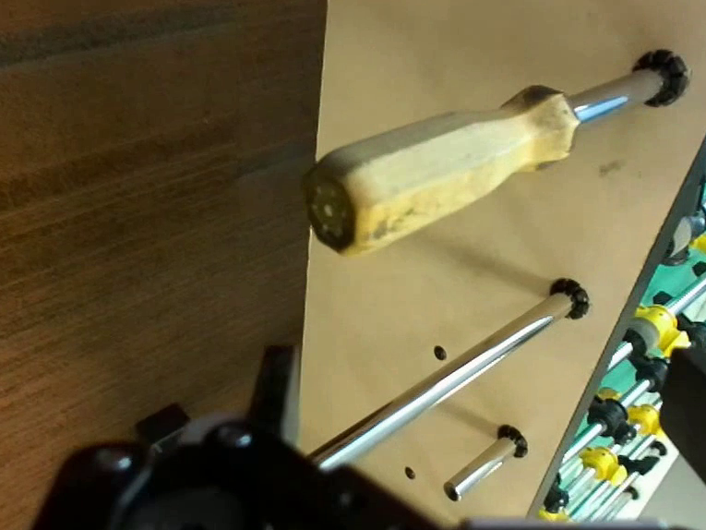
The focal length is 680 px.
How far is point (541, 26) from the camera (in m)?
0.39
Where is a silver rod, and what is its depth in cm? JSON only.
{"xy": [357, 439], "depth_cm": 35.4}
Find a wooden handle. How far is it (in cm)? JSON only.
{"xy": [410, 174], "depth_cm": 22.2}
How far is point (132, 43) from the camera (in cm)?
104.3
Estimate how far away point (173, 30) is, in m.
1.07
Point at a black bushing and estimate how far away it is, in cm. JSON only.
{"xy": [661, 61], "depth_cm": 34.6}
